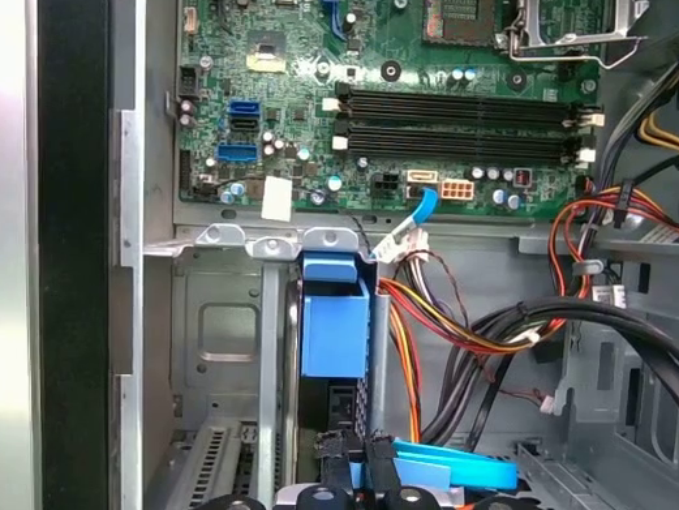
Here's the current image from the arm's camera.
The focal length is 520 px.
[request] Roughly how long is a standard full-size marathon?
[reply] About 42 kilometres (26 miles).
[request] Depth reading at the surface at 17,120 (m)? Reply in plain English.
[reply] From the lens, the surface at 17,120 is about 0.305 m away.
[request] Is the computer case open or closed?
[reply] Open, with the inside exposed.
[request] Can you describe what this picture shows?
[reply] It shows the inside of a desktop computer case from above, with a green circuit board, bundles of cables, blue plastic parts and a gripper at the bottom edge.
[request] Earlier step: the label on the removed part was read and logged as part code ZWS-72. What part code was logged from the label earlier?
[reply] ZWS-72
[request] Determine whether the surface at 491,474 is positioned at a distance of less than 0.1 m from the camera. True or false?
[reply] false
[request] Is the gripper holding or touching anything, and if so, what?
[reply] Its dark fingertips are close to the metal and blue plastic parts, but it's not clear whether they are touching anything.
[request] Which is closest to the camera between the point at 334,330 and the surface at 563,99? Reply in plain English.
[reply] When the point at 334,330 and the surface at 563,99 are compared by distance to the camera, the closer is the point at 334,330.
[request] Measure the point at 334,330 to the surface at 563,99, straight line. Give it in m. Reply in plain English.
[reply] As the crow flies, the point at 334,330 to the surface at 563,99 is 0.237 m.
